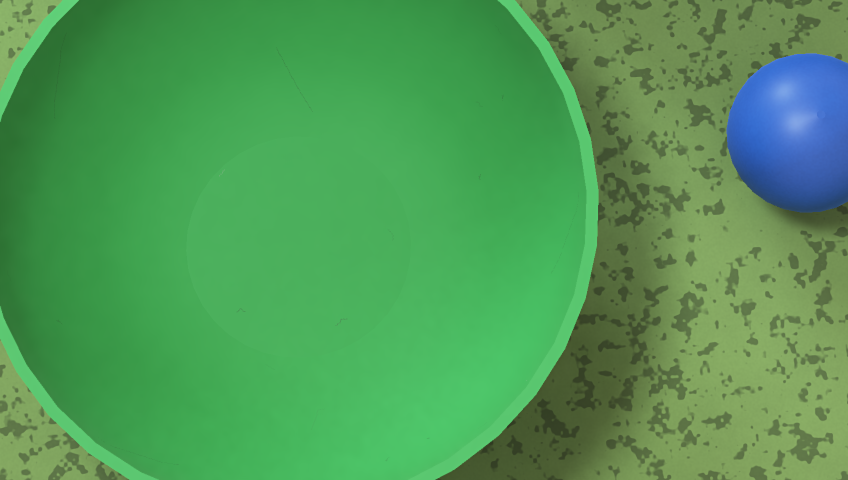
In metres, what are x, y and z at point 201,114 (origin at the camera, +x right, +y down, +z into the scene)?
(-0.061, -0.035, 0.618)

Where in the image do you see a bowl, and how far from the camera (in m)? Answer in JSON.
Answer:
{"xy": [290, 231], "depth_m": 0.616}

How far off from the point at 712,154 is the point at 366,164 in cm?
9.6

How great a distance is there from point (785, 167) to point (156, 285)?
0.17 meters

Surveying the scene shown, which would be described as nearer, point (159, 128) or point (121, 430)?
point (121, 430)

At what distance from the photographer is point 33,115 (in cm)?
57.9

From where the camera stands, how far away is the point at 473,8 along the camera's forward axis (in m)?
0.58

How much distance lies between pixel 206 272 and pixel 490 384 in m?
0.09

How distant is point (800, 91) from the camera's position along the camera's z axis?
585 millimetres

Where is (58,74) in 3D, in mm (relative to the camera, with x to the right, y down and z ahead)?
(-95, -43, 582)

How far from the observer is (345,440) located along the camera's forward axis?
59.2 centimetres

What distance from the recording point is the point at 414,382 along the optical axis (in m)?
0.60

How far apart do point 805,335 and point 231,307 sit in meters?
0.16

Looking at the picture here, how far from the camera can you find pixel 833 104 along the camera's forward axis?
0.58m

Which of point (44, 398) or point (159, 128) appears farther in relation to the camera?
point (159, 128)

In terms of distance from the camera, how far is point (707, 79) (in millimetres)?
628

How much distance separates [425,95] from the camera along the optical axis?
2.008ft
